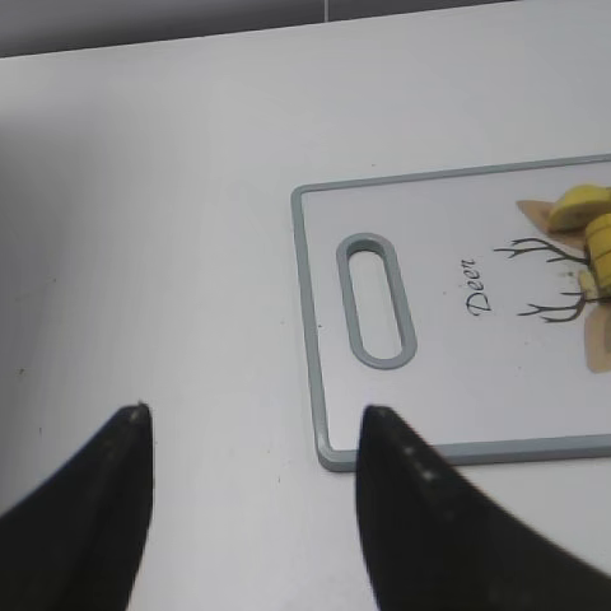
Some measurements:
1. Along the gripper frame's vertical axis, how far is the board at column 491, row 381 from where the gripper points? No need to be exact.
Down 10 cm.
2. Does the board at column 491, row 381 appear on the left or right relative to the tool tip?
Right.
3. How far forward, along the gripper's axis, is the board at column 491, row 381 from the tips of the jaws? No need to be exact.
22 cm.
